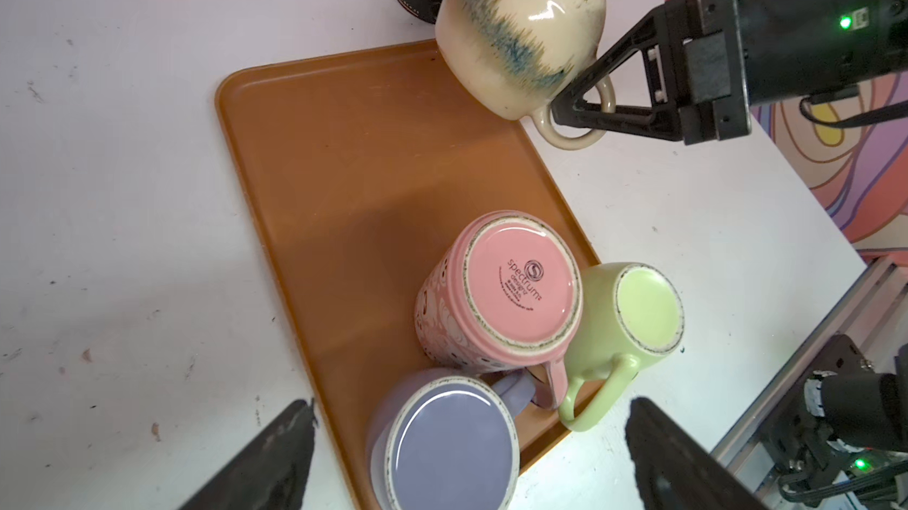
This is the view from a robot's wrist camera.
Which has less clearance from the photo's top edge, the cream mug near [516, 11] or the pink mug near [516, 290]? The cream mug
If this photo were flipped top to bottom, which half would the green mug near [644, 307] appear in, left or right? Right
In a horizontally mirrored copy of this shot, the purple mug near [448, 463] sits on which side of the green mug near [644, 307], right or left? Right
